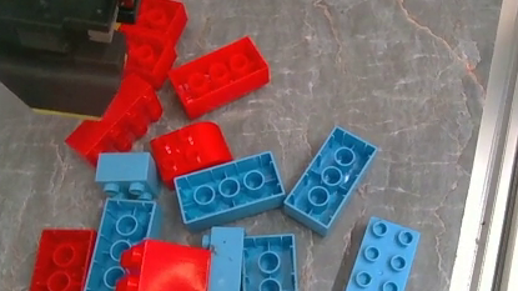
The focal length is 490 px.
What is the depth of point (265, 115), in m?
0.35
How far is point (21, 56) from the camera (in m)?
0.23
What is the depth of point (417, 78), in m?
0.36
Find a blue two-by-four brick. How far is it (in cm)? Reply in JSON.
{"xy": [382, 275], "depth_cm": 28.6}
